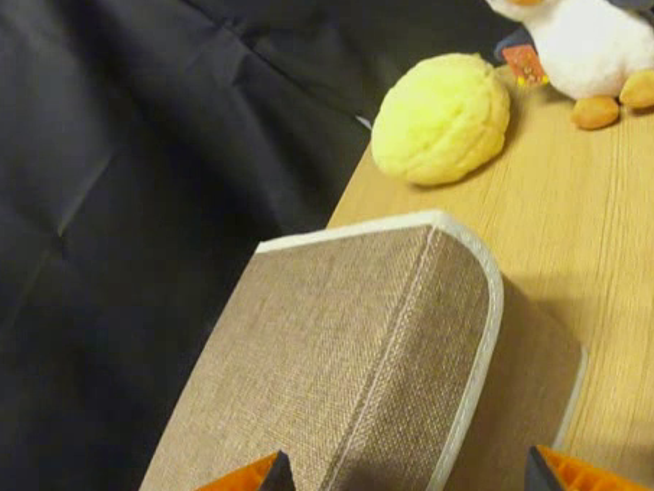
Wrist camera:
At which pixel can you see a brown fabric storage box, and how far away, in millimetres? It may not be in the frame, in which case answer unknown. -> (342, 364), 204 millimetres
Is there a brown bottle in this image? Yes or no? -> no
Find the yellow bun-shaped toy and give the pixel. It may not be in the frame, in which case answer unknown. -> (441, 119)
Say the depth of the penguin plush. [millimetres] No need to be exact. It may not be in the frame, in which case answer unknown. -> 326
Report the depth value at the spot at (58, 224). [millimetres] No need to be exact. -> 793
